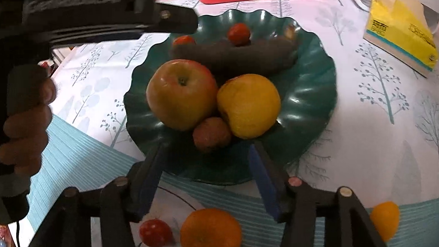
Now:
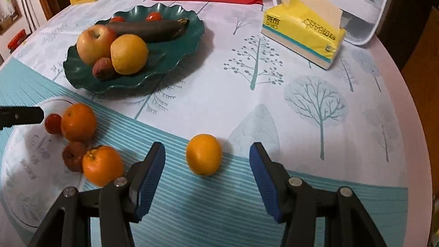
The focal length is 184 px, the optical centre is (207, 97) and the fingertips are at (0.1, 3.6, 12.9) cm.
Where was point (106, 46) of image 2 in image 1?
[208, 98]
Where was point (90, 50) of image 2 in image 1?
[179, 108]
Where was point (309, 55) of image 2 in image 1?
[415, 65]
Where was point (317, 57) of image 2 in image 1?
[422, 67]
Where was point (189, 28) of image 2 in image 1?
[300, 43]
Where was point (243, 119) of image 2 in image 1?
[397, 164]
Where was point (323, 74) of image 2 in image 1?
[426, 84]
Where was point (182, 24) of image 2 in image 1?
[293, 41]
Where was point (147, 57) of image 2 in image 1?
[279, 105]
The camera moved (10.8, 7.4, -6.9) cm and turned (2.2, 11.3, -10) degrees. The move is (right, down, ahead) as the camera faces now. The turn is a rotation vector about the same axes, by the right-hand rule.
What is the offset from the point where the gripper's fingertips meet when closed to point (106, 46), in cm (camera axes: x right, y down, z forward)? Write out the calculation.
In image 1: (208, 98)
Lens distortion: too large to triangulate
Estimated depth ≈ 21.9 cm
Right of the camera ≈ -13.8 cm
Down from the camera ≈ -7.1 cm
From the fingertips = (right, down, depth) - fingertips = (-13.8, -7.1, 21.9) - (0.1, 3.6, 12.9) = (-13.9, -10.7, 9.0) cm
Would the fingertips close on that exact spot? no
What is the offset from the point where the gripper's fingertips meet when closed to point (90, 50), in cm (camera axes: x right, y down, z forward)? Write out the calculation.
In image 1: (179, 108)
Lens distortion: too large to triangulate
Estimated depth ≈ 20.7 cm
Right of the camera ≈ -15.9 cm
Down from the camera ≈ -6.4 cm
From the fingertips = (right, down, depth) - fingertips = (-15.9, -6.4, 20.7) - (0.1, 3.6, 12.9) = (-16.0, -10.0, 7.8) cm
Would the fingertips close on that exact spot? no
